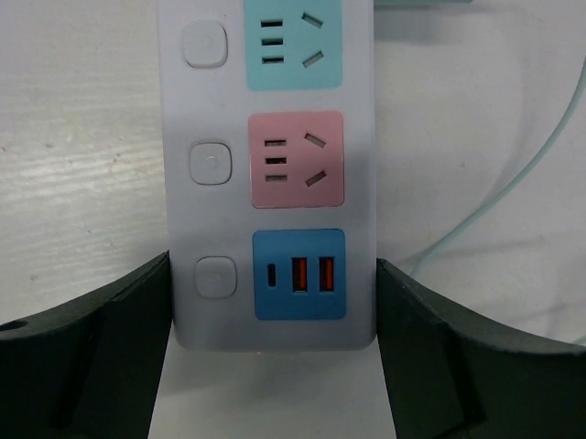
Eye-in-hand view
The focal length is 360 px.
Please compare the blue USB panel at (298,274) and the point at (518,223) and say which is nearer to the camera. the blue USB panel at (298,274)
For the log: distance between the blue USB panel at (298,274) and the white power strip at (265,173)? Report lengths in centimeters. roughly 3.9 centimeters
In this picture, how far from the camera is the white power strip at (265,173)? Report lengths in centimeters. roughly 13.0 centimeters
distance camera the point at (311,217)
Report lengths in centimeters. roughly 13.1 centimeters
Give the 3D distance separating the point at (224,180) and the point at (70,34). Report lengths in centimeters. roughly 9.3 centimeters
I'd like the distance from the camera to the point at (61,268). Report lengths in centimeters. roughly 15.2 centimeters
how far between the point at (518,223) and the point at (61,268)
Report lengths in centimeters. roughly 23.3 centimeters
